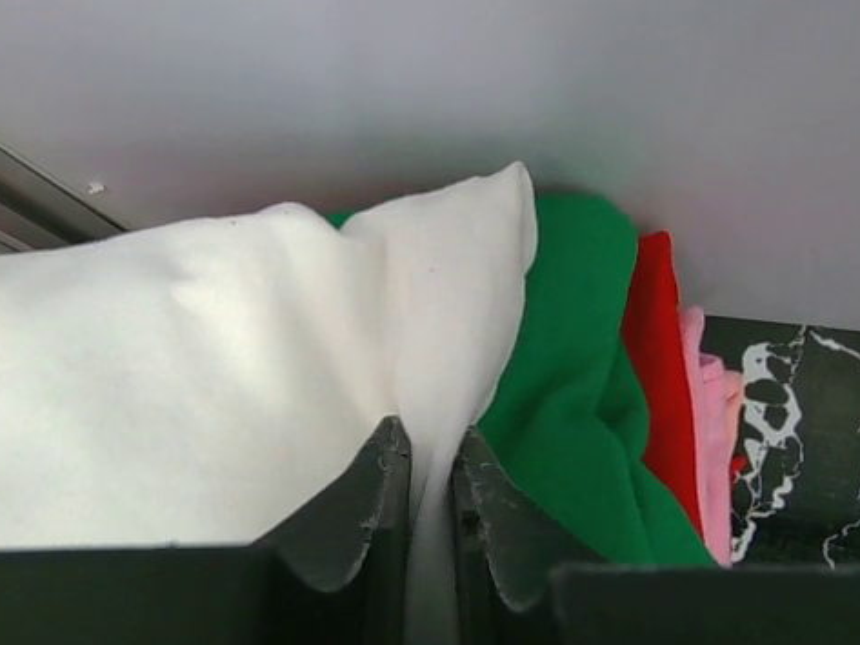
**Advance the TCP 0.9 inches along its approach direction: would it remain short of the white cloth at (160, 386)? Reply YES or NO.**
YES

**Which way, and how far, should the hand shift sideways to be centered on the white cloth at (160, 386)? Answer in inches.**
left by 3.0 inches

